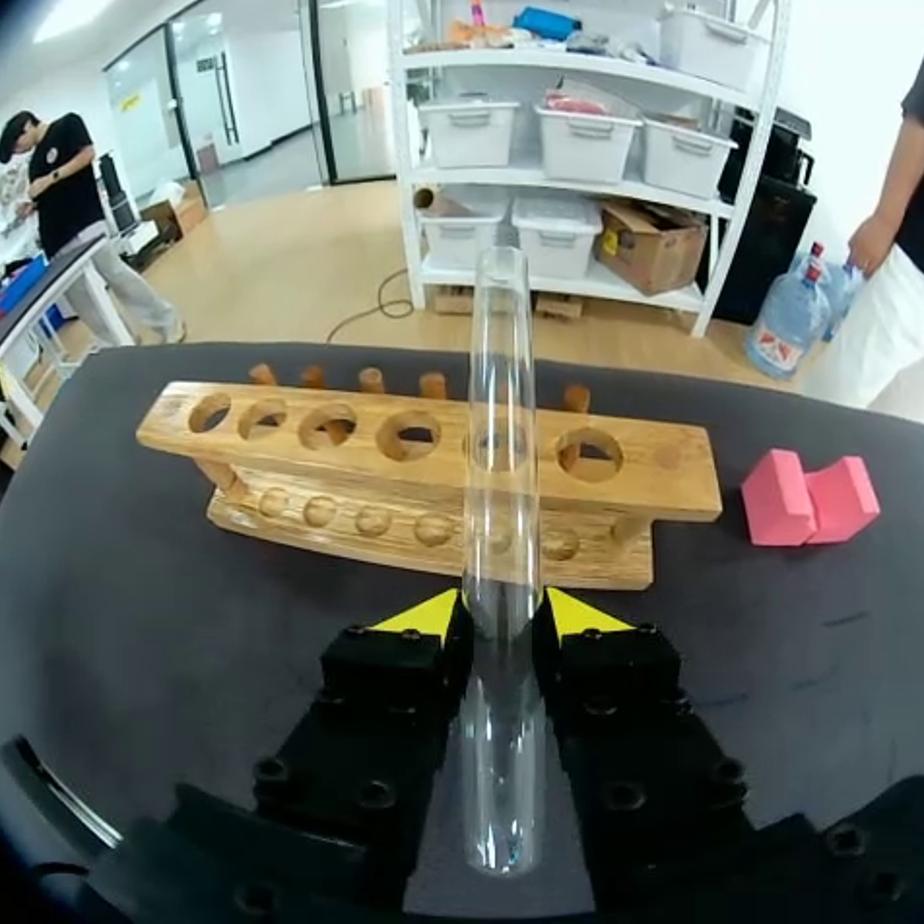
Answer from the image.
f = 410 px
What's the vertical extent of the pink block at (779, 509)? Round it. 4 centimeters
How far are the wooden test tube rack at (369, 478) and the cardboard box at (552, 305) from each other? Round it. 150 centimeters
